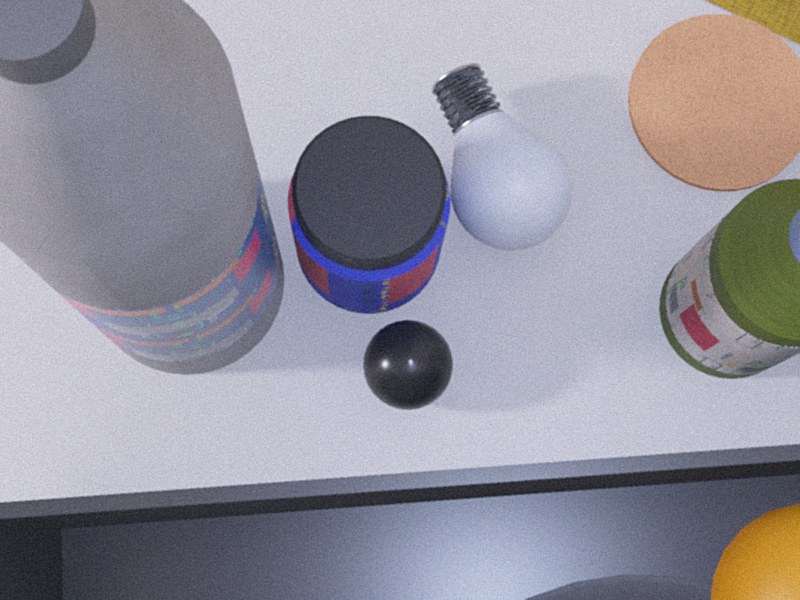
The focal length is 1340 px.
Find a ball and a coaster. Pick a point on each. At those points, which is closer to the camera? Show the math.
Ball: pixel (408, 364), depth ≈ 57.3 cm
Coaster: pixel (717, 102), depth ≈ 63.7 cm
Comparison: 57.3 < 63.7
Closer: ball
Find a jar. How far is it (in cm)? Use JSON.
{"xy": [368, 213], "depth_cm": 52.6}
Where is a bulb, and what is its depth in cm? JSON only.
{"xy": [500, 167], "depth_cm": 57.6}
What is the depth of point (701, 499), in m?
0.601
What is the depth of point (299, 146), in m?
0.632
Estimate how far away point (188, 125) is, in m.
0.370
